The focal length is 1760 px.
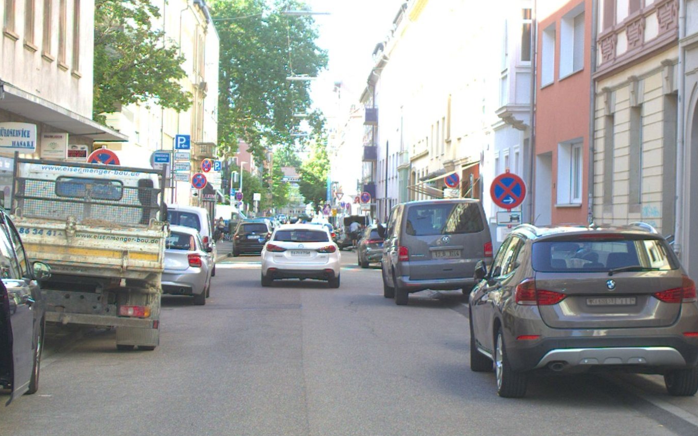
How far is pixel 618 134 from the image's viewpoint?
34244 millimetres

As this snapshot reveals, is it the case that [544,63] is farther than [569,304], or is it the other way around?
[544,63]

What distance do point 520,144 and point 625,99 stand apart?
55.1 ft

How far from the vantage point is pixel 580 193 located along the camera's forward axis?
128ft

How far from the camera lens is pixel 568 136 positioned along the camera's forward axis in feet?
130

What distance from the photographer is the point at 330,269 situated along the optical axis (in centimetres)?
3944

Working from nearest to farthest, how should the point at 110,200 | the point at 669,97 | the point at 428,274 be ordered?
the point at 110,200 < the point at 669,97 < the point at 428,274

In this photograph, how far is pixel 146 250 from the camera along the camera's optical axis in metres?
19.1

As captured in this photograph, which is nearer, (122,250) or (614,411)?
(614,411)

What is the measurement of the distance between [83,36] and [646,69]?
59.9 feet

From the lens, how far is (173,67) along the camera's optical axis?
5944 centimetres

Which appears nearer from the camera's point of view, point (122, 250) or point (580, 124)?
point (122, 250)

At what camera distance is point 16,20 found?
35015 mm

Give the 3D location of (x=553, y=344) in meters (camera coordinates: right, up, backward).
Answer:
(1.74, -1.07, -15.01)

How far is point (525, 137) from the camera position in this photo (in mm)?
48918

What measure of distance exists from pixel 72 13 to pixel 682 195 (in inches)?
754

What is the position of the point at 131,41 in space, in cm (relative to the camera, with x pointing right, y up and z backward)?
(-739, 595, -5975)

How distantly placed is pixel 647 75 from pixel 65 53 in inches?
624

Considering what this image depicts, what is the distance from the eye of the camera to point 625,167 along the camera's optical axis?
34.0m

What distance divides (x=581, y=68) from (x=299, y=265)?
300 inches

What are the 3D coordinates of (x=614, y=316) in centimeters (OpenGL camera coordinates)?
(226, -83, -1505)

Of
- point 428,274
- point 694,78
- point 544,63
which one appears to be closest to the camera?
point 694,78

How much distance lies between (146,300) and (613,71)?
1606cm
